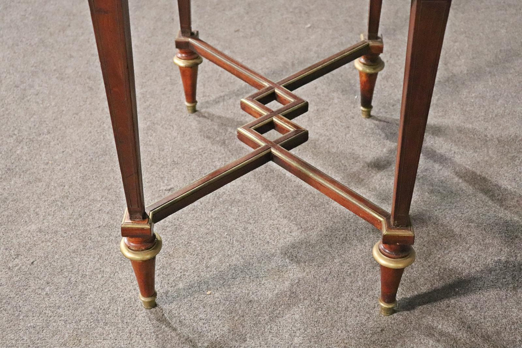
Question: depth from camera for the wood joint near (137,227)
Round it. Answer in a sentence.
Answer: That's 5 ft.

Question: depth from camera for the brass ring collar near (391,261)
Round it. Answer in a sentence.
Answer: That's 5 ft.

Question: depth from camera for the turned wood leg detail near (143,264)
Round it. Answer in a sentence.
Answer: That's 5 ft.

